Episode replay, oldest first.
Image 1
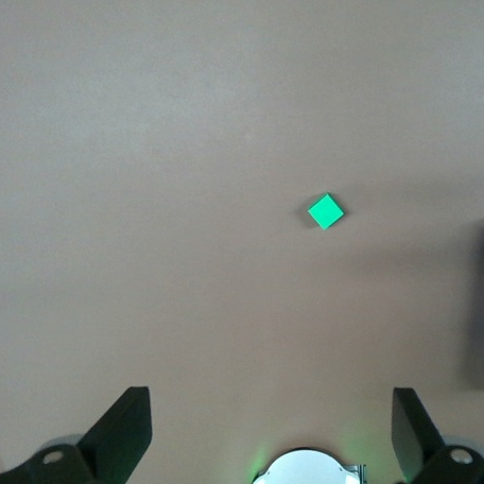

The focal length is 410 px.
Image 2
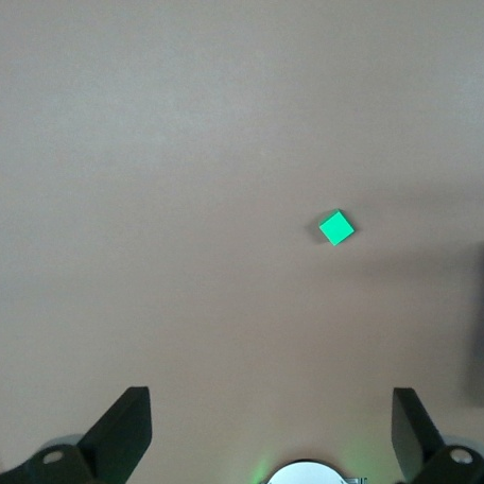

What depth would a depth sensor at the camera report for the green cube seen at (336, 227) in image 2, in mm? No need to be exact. 565
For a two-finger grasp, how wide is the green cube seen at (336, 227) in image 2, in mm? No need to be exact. 41
